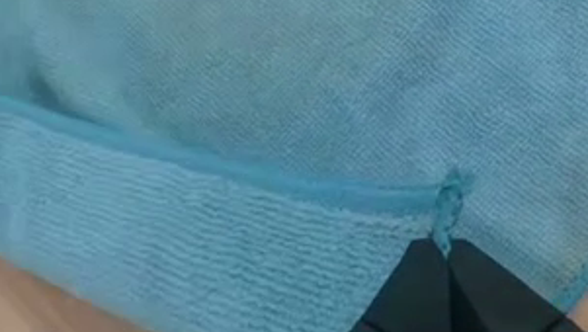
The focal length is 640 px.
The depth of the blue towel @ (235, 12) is 23 cm.
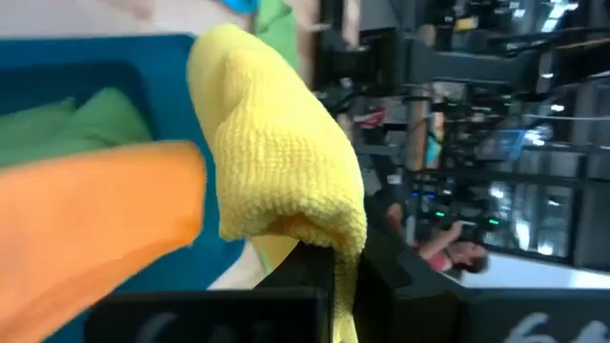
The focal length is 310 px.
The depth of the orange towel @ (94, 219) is 17 cm.
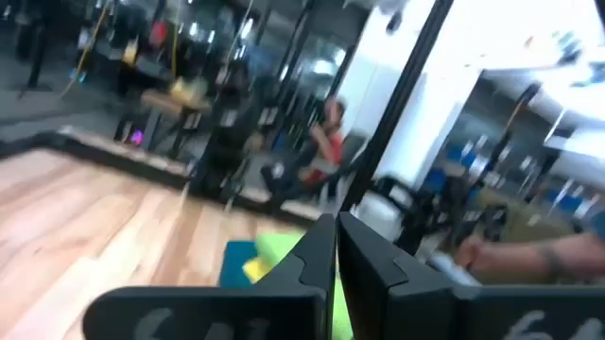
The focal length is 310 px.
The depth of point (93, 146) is 72 cm.
